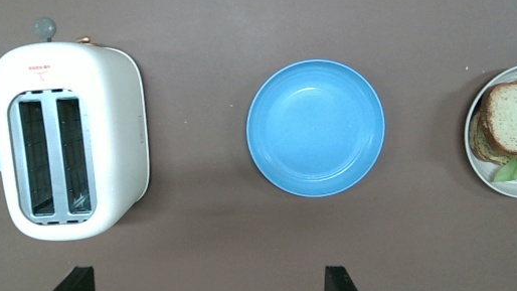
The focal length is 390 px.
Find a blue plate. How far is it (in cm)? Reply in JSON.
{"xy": [316, 115], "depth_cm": 57.7}
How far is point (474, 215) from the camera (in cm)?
60.0
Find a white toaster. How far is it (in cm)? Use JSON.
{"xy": [69, 155], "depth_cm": 45.1}
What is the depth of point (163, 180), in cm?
59.6
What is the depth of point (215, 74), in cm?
57.7
